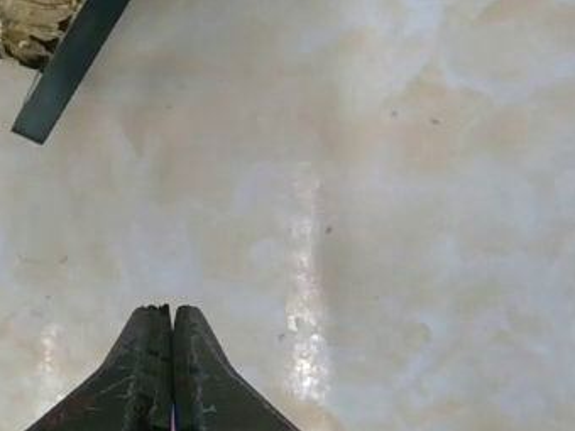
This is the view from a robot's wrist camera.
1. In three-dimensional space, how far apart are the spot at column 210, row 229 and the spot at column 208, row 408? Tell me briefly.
Roughly 16.6 centimetres in a straight line.
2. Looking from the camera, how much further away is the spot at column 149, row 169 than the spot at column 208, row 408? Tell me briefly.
Around 16.8 centimetres deeper.
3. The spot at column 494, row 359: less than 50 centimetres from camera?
Yep
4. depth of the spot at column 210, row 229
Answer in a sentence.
The camera is 25.5 centimetres from the spot at column 210, row 229.
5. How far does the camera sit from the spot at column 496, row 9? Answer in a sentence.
I'd estimate 23.4 centimetres.
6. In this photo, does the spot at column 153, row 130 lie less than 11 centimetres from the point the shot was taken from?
Nope
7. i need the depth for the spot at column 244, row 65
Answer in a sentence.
That's 25.1 centimetres.
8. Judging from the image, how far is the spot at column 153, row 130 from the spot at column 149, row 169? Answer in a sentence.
The distance is about 1.4 centimetres.
